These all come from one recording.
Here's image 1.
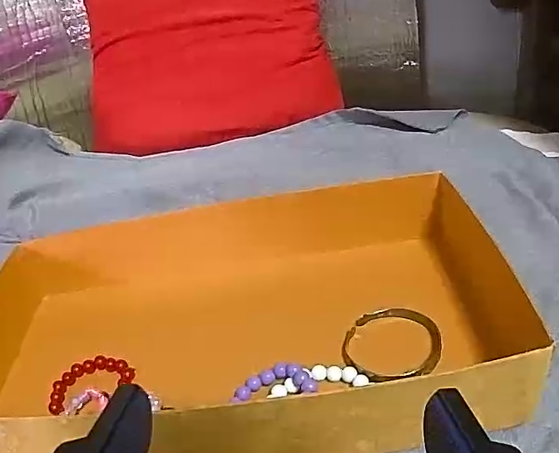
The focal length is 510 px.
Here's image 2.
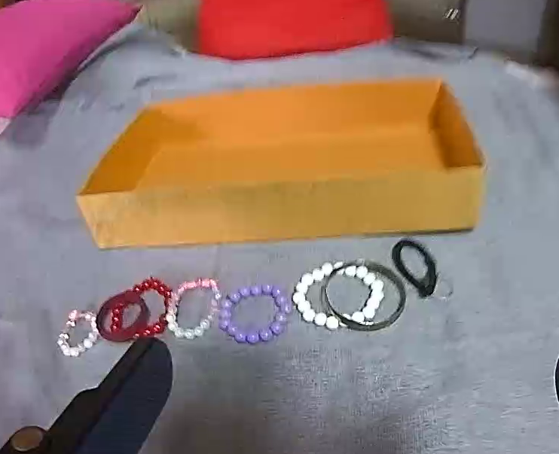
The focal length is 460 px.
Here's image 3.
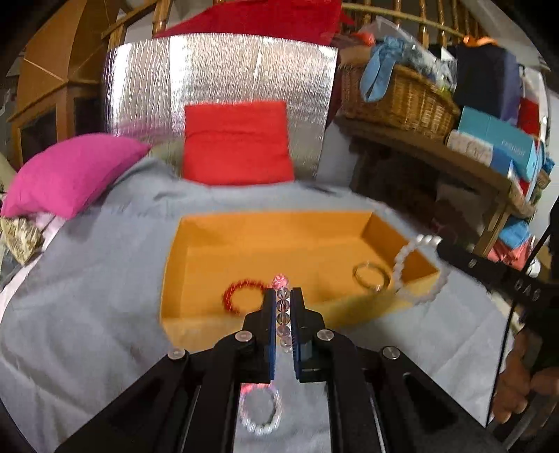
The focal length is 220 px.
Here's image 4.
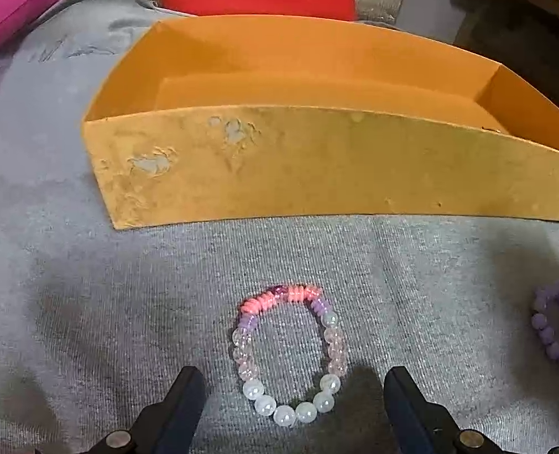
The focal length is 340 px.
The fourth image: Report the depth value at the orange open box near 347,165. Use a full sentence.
Measured from the camera, the orange open box near 347,165 is 15.1 cm away.

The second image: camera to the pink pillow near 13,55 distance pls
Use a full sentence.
Looking through the camera, the pink pillow near 13,55 is about 60.5 cm away.

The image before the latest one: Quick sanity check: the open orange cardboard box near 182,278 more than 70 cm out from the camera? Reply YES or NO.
NO

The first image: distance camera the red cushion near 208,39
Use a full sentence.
The distance from the camera to the red cushion near 208,39 is 78.0 cm.

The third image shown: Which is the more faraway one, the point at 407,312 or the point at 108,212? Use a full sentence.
Given the point at 407,312 and the point at 108,212, the farther one from the lens is the point at 108,212.

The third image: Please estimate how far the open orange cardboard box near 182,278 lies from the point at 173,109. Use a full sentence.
As the crow flies, the open orange cardboard box near 182,278 to the point at 173,109 is 76.4 cm.

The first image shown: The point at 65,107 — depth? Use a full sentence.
In camera coordinates, the point at 65,107 has a depth of 99.1 cm.

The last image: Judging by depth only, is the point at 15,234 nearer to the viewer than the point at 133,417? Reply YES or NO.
NO

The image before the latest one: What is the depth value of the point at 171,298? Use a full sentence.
The point at 171,298 has a depth from the camera of 21.4 cm.

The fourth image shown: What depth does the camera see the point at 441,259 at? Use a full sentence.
The estimated depth of the point at 441,259 from the camera is 16.4 cm.

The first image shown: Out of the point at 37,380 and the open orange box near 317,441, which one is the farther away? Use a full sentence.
Comparing the open orange box near 317,441 and the point at 37,380, the more distant object is the point at 37,380.

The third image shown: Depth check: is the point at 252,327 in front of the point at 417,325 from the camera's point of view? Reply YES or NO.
YES

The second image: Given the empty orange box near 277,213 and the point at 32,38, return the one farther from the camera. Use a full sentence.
When the empty orange box near 277,213 and the point at 32,38 are compared by camera distance, the farther is the point at 32,38.

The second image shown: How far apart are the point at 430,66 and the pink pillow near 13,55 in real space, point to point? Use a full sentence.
The distance of the point at 430,66 from the pink pillow near 13,55 is about 66.9 cm.

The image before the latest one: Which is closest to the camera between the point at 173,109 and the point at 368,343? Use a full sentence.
The nearer to the camera, of the point at 173,109 and the point at 368,343, is the point at 368,343.

